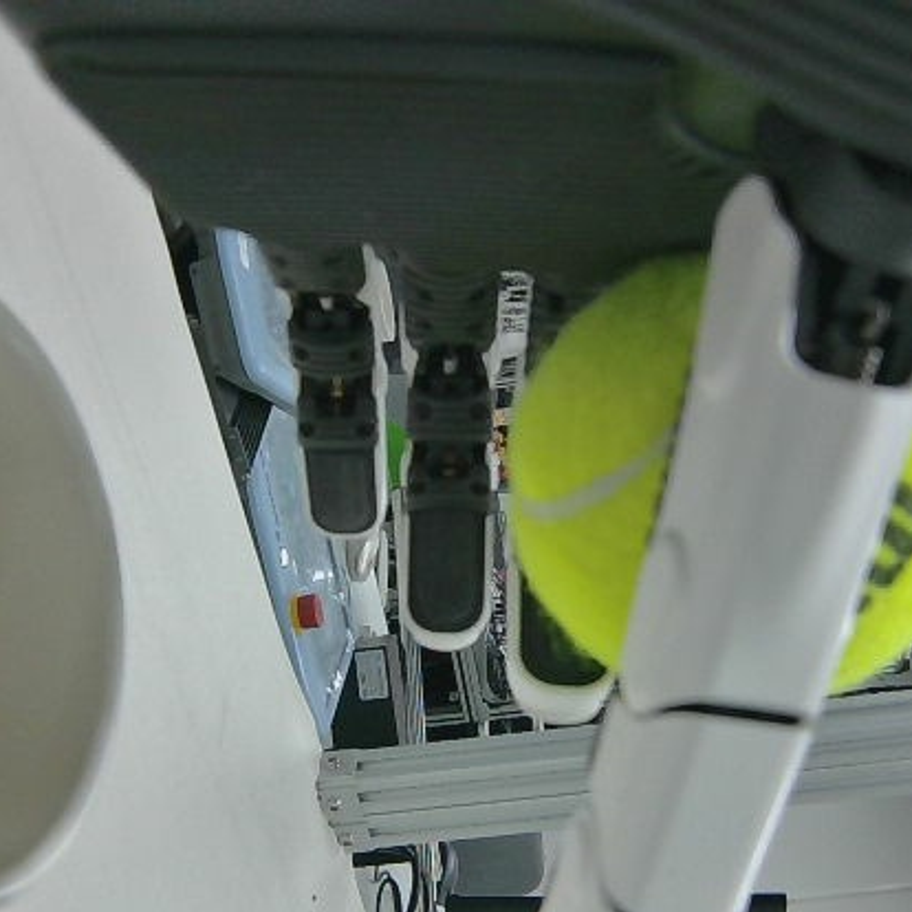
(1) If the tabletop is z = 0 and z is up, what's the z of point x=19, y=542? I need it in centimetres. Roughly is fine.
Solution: roughly 7 centimeters
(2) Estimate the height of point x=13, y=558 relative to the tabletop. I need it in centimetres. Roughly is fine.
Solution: roughly 7 centimeters
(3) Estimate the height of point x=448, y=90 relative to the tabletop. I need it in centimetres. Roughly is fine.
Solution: roughly 17 centimeters
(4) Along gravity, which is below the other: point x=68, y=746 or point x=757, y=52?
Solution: point x=68, y=746
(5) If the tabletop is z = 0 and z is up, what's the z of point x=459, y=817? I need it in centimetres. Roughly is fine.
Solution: roughly 9 centimeters
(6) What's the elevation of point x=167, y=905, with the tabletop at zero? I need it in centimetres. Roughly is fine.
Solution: roughly 0 centimeters
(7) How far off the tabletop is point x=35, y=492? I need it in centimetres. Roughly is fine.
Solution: roughly 8 centimeters
